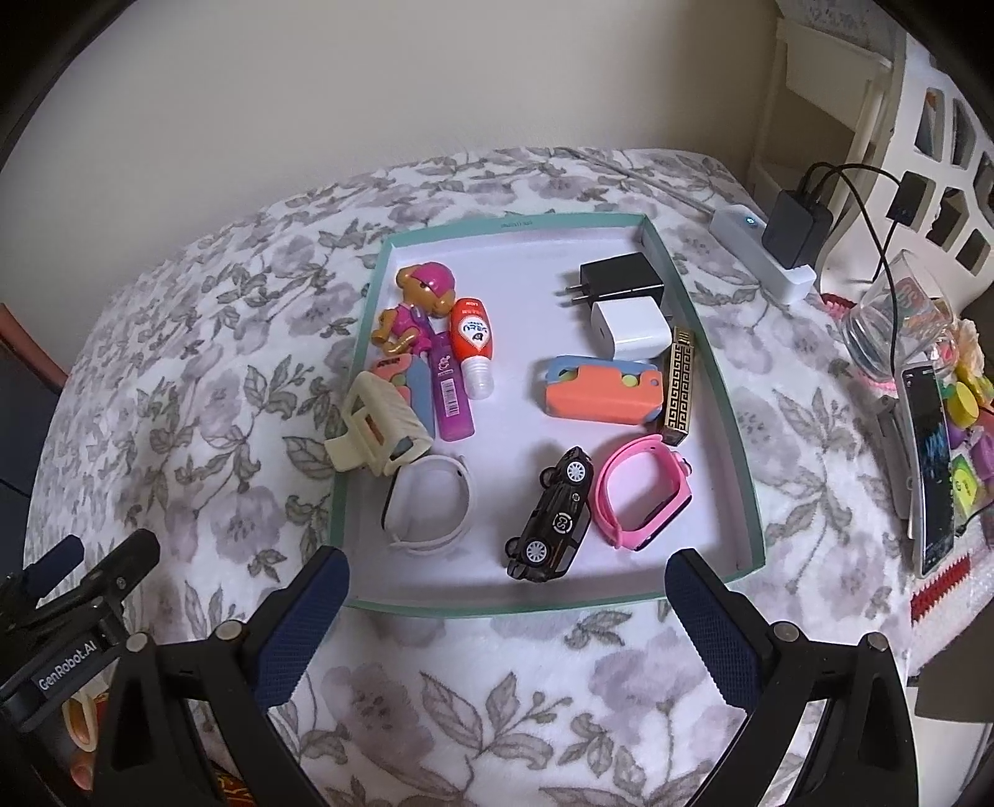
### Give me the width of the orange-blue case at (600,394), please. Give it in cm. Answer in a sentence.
The orange-blue case at (600,394) measures 3.8 cm across.

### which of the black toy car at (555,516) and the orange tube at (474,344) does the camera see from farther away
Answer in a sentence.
Measured from the camera, the farther of the black toy car at (555,516) and the orange tube at (474,344) is the orange tube.

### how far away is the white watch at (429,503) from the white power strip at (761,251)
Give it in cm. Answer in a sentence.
The distance separating the white power strip at (761,251) and the white watch at (429,503) is roughly 34.4 cm.

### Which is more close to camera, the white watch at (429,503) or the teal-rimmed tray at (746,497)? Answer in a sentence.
In the comparison between the white watch at (429,503) and the teal-rimmed tray at (746,497), the closer to the camera is the teal-rimmed tray.

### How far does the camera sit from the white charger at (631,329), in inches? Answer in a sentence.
The depth of the white charger at (631,329) is 8.8 in.

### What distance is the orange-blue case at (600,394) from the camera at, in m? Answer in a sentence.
Looking through the camera, the orange-blue case at (600,394) is about 0.212 m away.

